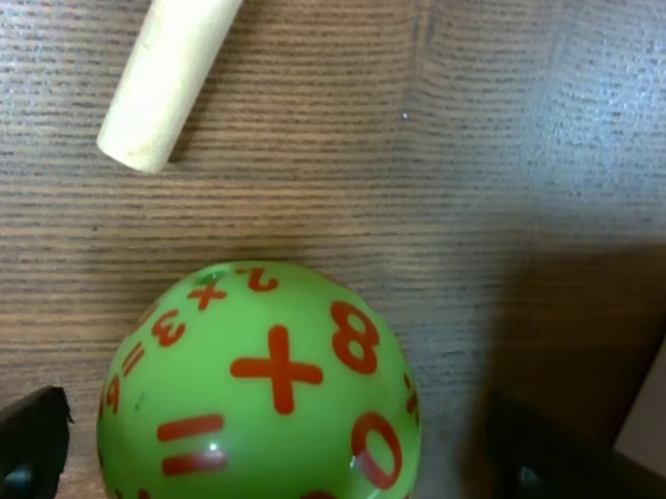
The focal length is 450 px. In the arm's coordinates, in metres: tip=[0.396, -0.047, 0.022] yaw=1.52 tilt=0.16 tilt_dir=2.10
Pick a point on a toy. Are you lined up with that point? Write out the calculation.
Toy: at (260, 406)
Spot straight below the gripper: (258, 321)
Offset right in the picture ≈ -0.005 m
Offset up in the picture ≈ 0.019 m (as if seen from straight overhead; perspective puts the point's pixel below the landing spot)
Picture right, in the arm's axes = (cos(yaw), sin(yaw)) = (cos(1.52), sin(1.52)) = (0.051, 0.999)
Picture up, in the arm's axes = (-sin(yaw), cos(yaw)) = (-0.999, 0.051)
Move = offset right × picture right + offset up × picture up = -0.005 × (0.051, 0.999) + 0.019 × (-0.999, 0.051) = (-0.019, -0.004) m
Target = tip + move = (0.396, -0.047) + (-0.019, -0.004) = (0.377, -0.051) m
Distance to move = √((-0.019)² + (-0.004)²) = 0.019 m
Lined up (within 0.02 m)? 0.019 < 0.02, so yes
